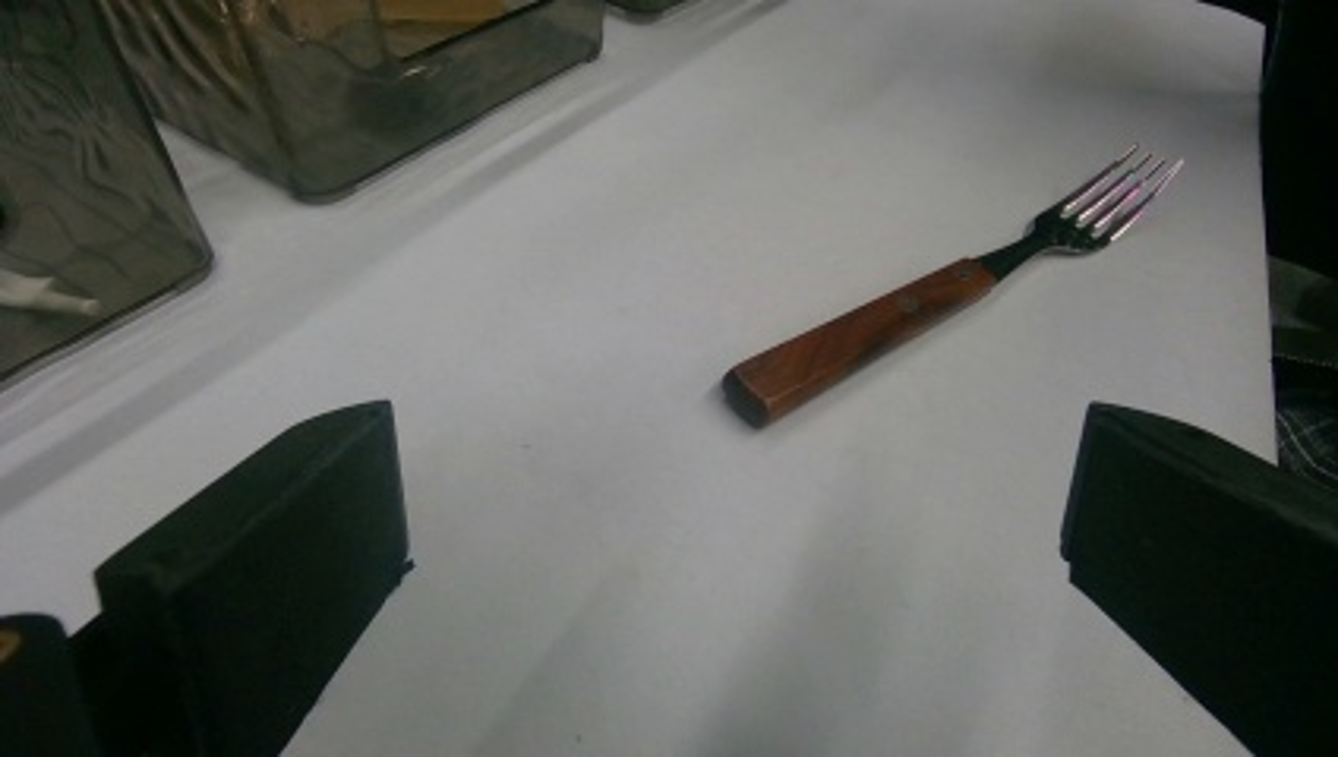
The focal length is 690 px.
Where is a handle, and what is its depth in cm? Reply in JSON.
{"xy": [784, 376], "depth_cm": 16.9}
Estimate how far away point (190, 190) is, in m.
0.203
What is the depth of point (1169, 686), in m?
0.138
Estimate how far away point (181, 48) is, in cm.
18.8
